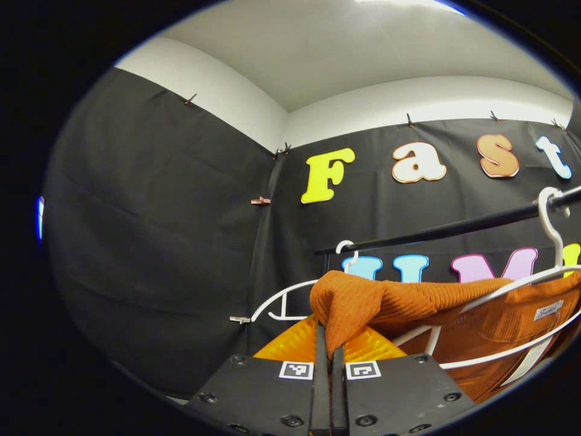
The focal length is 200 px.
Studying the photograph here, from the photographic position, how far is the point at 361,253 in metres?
0.678

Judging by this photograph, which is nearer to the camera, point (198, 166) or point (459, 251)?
point (459, 251)

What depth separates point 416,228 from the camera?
0.577 metres

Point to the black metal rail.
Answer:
(468, 224)

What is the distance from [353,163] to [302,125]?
1372 millimetres

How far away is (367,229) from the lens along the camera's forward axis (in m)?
0.702

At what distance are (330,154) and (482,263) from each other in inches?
35.79

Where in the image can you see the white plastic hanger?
[524, 280]

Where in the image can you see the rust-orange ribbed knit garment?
(474, 315)

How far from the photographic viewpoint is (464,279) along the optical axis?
38.8 centimetres

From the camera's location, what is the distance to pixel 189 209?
0.810 metres

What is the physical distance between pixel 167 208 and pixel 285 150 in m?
0.905

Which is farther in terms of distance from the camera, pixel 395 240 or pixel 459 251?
pixel 459 251

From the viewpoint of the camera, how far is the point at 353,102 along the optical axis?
1.540 m

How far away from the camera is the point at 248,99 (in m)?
1.512

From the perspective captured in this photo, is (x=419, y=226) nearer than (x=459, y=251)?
No

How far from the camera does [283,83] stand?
1.624 meters

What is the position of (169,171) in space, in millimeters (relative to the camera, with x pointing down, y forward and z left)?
(-242, 749, 578)

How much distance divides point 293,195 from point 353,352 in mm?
1004

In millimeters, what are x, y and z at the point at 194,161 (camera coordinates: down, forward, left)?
(-319, 863, 501)
